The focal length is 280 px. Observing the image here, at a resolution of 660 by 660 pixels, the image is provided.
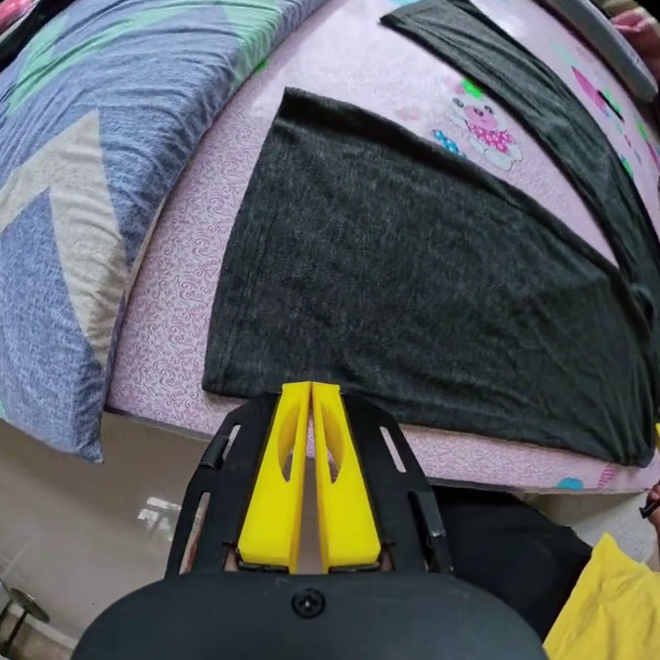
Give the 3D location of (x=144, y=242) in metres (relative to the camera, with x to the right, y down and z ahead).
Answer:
(-0.128, -0.067, 0.169)

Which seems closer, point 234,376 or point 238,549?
point 238,549

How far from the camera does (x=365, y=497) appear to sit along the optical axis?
6.7cm

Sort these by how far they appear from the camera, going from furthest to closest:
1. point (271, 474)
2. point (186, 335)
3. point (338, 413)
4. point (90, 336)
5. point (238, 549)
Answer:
point (186, 335) > point (90, 336) > point (338, 413) > point (271, 474) > point (238, 549)

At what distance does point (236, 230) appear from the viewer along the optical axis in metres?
0.198

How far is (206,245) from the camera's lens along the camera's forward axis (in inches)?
7.74

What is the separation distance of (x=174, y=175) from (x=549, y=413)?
0.442 meters

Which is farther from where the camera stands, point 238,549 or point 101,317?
point 101,317

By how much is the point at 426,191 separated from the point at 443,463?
256 millimetres

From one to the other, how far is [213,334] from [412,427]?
183mm

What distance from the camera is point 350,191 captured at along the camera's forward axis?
0.712 feet

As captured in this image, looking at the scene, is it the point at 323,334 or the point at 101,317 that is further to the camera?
the point at 323,334

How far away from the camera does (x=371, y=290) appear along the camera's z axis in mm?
219

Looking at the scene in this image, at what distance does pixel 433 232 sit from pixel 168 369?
0.799 ft

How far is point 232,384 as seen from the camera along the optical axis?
0.191 metres

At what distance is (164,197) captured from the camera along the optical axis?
17.1cm

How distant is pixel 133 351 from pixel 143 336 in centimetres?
1.5

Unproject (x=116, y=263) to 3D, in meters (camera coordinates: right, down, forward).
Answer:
(-0.135, -0.050, 0.148)

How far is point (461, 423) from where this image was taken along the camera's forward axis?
235 millimetres

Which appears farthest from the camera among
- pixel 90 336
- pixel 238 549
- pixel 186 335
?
pixel 186 335

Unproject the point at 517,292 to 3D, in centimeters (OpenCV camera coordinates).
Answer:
(18.8, -4.6, 24.8)

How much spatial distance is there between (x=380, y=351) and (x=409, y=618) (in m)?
0.193

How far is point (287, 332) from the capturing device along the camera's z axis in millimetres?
206
